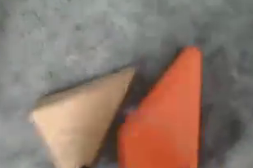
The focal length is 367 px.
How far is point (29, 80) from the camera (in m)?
0.117
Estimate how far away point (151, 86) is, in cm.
11.7
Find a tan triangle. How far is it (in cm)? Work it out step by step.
Location: (79, 118)
Edges: (79, 85), (101, 146)
Size in the image = √((101 - 79)² + (146 - 85)²) = 65 px
Actual size ≈ 2.1 cm
Distance from the camera = focal length × actual size / size in the image = 367 × 2.1 / 65 = 11.9 cm
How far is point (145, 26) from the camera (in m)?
0.110
